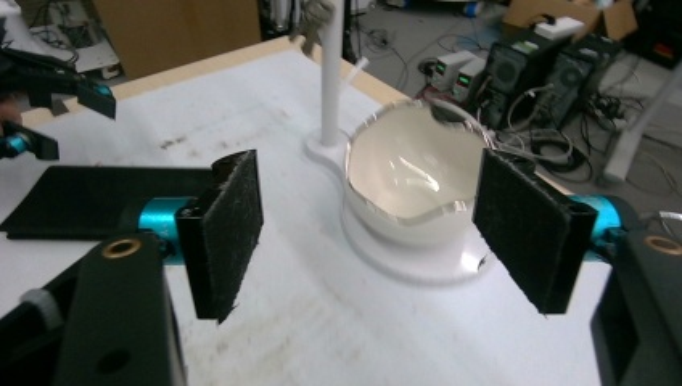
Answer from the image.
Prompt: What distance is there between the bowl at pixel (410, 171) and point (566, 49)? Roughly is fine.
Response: about 1474 mm

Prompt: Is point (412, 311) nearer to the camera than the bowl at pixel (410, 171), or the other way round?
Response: point (412, 311)

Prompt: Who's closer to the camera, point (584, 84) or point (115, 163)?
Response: point (115, 163)

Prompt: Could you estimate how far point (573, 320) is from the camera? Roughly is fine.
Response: about 294 mm

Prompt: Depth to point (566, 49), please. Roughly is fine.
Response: about 1421 mm

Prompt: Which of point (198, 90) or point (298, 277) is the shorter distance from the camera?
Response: point (298, 277)

